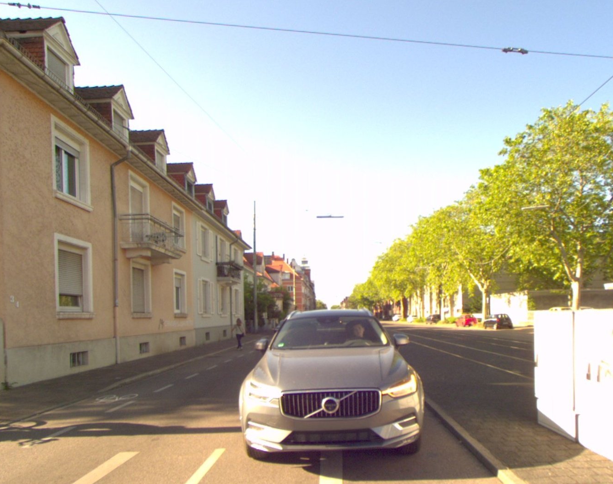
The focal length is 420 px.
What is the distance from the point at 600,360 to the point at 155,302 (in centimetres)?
1655

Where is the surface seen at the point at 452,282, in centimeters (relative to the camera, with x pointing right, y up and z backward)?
(1803, -502, -5017)

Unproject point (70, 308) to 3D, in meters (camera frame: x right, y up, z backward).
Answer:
(-6.91, -2.02, -12.54)

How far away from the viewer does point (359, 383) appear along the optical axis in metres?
3.89

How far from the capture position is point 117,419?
713cm

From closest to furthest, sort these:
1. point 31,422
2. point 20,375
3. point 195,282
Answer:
point 31,422, point 20,375, point 195,282

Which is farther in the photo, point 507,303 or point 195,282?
point 507,303

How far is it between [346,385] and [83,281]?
11.4 metres

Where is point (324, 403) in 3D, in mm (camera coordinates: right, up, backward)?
(167, -1454, -3574)

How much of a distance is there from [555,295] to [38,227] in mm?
45237

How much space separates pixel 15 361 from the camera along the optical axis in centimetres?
958

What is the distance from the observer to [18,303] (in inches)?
394

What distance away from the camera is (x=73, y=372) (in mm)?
11532

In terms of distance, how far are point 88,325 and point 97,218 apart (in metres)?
3.40

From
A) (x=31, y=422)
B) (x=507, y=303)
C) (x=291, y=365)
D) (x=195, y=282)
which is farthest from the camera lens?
(x=507, y=303)

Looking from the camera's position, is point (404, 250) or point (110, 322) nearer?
point (110, 322)

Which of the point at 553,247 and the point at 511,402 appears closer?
the point at 511,402

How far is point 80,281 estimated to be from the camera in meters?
12.8

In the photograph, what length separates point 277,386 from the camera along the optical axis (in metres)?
3.96

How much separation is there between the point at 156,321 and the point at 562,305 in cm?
4101

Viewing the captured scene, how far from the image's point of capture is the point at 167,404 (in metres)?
8.24

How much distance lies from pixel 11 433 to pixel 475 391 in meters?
8.08

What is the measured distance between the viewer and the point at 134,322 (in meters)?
15.5
